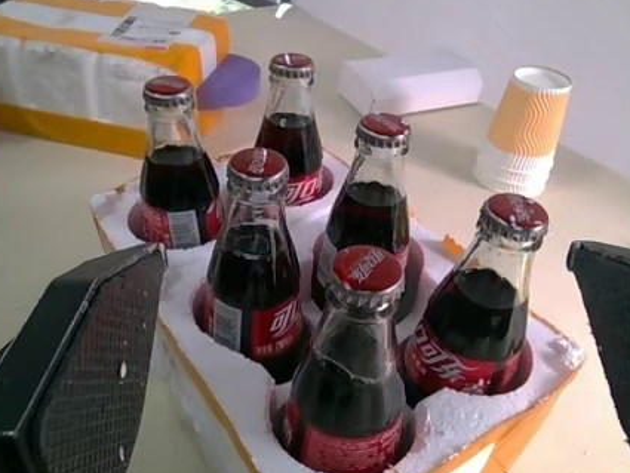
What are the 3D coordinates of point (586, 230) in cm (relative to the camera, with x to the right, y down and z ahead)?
(24.7, -0.6, 54.6)

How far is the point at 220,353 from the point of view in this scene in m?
0.279

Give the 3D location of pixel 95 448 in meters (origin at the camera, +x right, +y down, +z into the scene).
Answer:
(-0.026, 0.026, 0.069)

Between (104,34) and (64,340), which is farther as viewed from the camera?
(104,34)

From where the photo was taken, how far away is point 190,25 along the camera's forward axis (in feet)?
2.039

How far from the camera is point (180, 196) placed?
0.332 m

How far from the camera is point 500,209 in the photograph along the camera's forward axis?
24.9 centimetres

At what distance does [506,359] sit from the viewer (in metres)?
0.273

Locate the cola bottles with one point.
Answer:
[326, 269]

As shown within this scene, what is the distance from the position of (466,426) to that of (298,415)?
2.89 inches

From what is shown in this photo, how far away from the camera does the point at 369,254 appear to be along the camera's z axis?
0.713ft

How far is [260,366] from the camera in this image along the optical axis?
0.275 metres

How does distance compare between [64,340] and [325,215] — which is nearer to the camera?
[64,340]

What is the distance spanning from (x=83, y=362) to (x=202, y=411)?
0.766 ft

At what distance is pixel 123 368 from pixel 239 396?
0.617 ft

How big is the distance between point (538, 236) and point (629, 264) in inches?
6.50

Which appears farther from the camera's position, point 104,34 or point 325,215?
point 104,34

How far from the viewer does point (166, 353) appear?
0.313 metres
